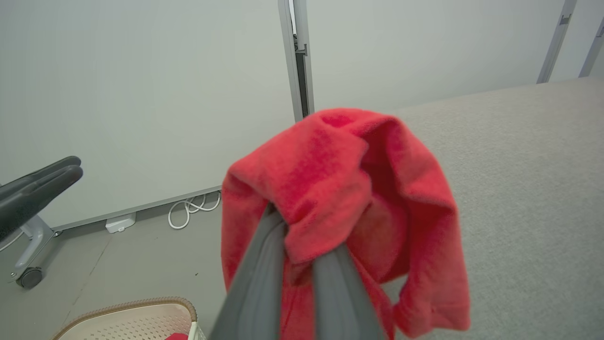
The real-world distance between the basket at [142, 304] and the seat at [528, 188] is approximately 647mm.
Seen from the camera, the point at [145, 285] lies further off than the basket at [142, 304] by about 208mm.
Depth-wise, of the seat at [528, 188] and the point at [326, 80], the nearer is the seat at [528, 188].
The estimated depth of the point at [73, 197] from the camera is 742mm.
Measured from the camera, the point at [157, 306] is 435mm away.
